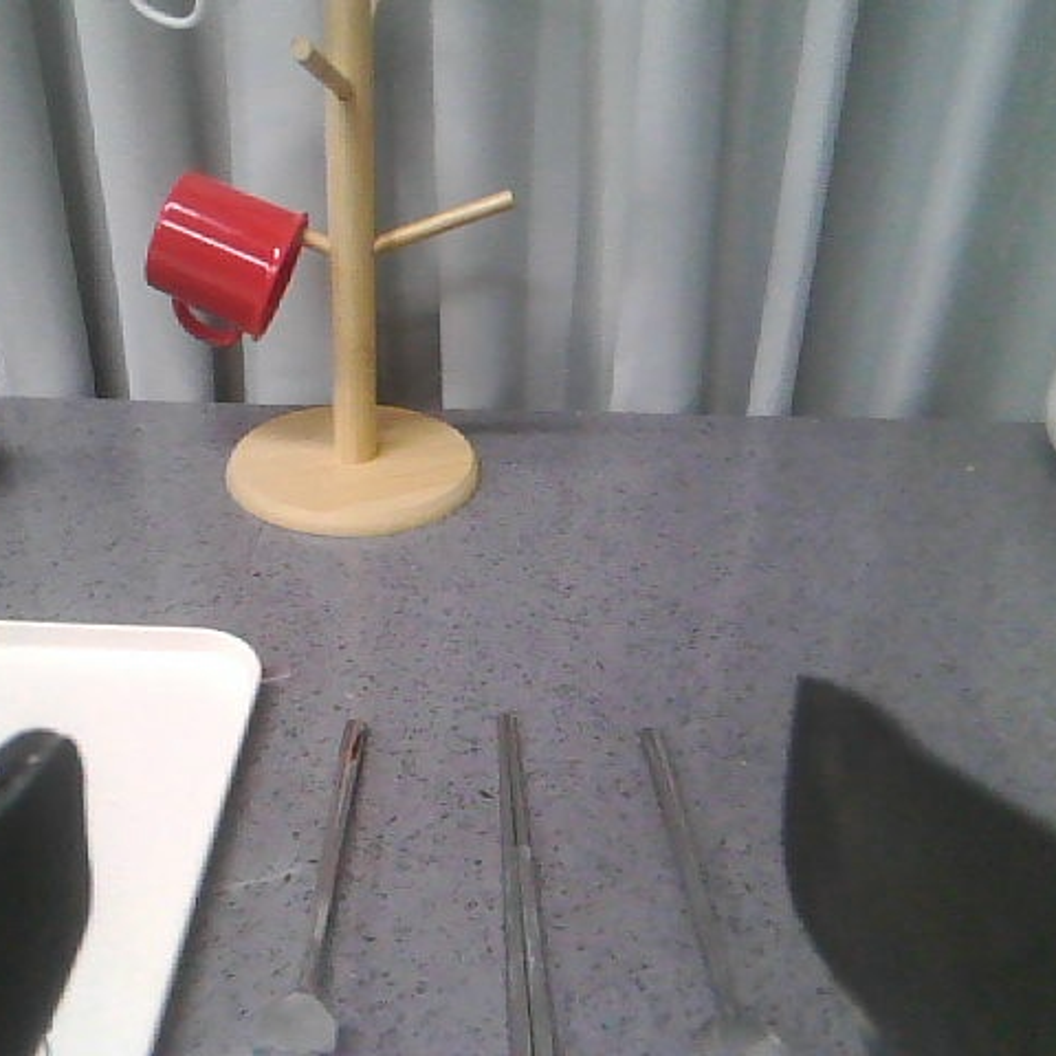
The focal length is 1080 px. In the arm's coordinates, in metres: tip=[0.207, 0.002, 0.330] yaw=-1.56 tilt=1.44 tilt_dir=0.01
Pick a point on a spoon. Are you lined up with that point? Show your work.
Spoon: pixel (293, 1024)
Going straight down, the gripper lands: below the image
Offset right in the image ≈ -0.055 m
Offset up in the image ≈ 0.135 m
Image right, in the arm's axes = (cos(yaw), sin(yaw)) = (cos(-1.56), sin(-1.56)) = (0.011, -1.000)
Image up, in the arm's axes = (-sin(yaw), cos(yaw)) = (1.000, 0.011)
Move = offset right × image right + offset up × image up = -0.055 × (0.011, -1.000) + 0.135 × (1.000, 0.011) = (0.134, 0.056) m
Target = tip + move = (0.207, 0.002) + (0.134, 0.056) = (0.341, 0.058) m
Length of the move = √(0.134² + 0.056²) = 0.145 m
Lined up (within 0.02 m)? 0.145 ≥ 0.02, so no
